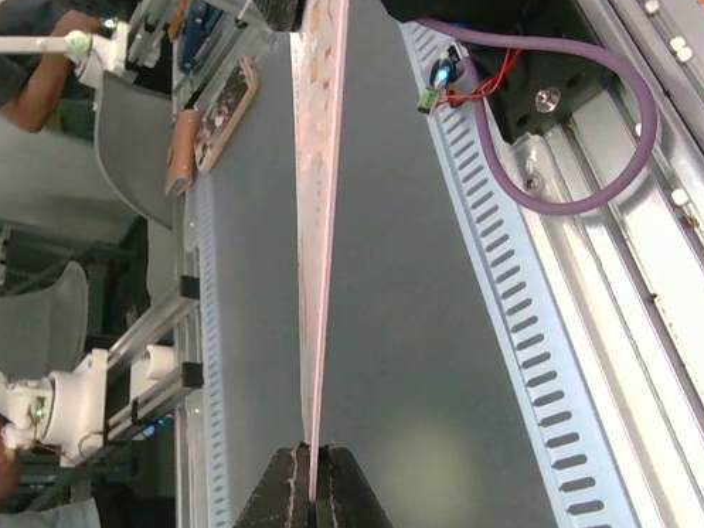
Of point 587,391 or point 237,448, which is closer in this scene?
point 587,391

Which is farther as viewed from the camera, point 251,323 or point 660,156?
point 251,323

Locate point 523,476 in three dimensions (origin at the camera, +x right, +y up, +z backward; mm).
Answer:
(93, -116, -306)

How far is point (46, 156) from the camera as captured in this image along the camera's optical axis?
9.521ft

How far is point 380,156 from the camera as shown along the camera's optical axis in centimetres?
46.2

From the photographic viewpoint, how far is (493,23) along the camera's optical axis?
13.87 inches

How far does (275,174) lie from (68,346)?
3.330ft

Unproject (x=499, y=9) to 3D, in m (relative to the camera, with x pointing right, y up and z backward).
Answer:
(0.088, 0.153, -0.345)

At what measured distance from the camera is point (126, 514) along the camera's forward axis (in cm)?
74.5

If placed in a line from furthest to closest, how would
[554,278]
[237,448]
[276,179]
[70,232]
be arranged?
1. [70,232]
2. [276,179]
3. [237,448]
4. [554,278]

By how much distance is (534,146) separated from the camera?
34.3 centimetres

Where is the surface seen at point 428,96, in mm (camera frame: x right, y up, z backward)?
(49, 109, -369)

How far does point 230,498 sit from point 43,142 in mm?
2909

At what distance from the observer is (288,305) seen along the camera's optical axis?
523 millimetres

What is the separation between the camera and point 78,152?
2.952 metres

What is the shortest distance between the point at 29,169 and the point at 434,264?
316.3 centimetres

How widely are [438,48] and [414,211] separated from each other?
0.421 feet

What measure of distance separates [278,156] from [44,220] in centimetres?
311.0

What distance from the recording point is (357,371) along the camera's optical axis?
1.404 ft

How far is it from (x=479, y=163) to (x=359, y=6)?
25.1cm

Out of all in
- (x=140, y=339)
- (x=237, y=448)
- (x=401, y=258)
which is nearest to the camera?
(x=401, y=258)

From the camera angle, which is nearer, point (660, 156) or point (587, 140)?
point (660, 156)

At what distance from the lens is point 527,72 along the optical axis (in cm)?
35.0
